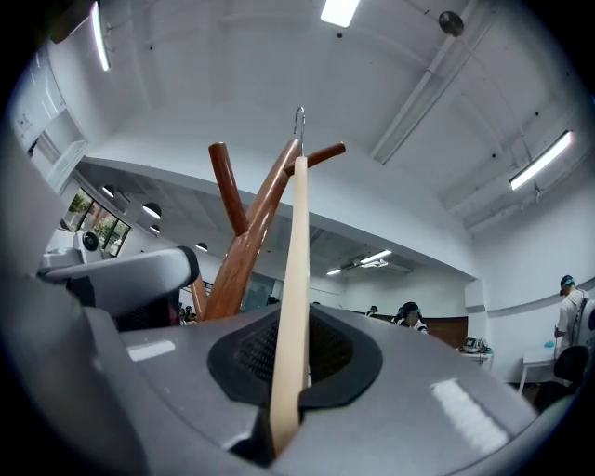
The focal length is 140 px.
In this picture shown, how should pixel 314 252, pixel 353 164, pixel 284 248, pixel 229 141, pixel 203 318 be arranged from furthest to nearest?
pixel 284 248 → pixel 314 252 → pixel 353 164 → pixel 229 141 → pixel 203 318

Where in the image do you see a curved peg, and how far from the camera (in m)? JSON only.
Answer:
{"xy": [223, 182], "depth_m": 0.110}

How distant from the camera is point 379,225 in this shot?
126.9cm

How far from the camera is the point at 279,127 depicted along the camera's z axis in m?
1.53

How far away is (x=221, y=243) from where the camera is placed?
6024 mm

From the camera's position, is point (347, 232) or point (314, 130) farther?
point (314, 130)

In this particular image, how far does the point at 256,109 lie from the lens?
5.082 ft

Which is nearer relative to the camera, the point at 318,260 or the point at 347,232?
the point at 347,232

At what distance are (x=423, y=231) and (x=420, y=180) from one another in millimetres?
970

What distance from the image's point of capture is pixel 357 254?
468.5cm

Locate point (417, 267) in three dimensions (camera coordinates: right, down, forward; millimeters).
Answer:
(3353, 914, 3276)

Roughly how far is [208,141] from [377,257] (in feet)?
13.10

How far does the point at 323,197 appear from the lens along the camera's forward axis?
4.065 ft

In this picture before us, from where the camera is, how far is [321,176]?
4.447ft

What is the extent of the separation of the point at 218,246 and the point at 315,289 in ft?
16.06

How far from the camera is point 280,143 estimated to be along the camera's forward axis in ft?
4.68

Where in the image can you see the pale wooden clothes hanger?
[296, 242]

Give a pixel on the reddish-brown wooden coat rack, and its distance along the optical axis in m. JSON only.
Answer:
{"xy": [244, 244], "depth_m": 0.128}

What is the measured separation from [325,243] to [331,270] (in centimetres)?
198.8

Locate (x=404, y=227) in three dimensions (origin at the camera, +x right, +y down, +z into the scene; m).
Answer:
(1.163, -0.093, 1.356)
